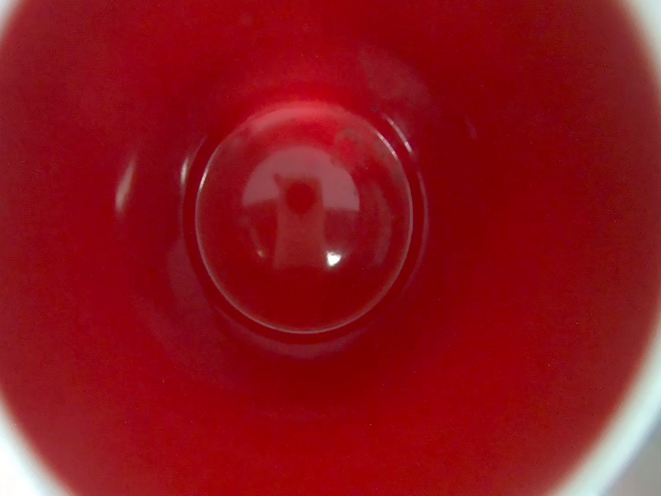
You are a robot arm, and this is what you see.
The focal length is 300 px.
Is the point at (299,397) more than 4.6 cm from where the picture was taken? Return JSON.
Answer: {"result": true}
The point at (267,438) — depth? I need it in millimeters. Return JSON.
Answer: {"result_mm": 72}
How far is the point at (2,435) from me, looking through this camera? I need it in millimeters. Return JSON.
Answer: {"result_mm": 38}
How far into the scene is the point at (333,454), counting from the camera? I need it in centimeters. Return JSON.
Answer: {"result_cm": 6.9}
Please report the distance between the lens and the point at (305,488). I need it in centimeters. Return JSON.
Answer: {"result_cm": 6.1}
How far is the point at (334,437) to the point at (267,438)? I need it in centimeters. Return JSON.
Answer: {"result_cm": 1.6}
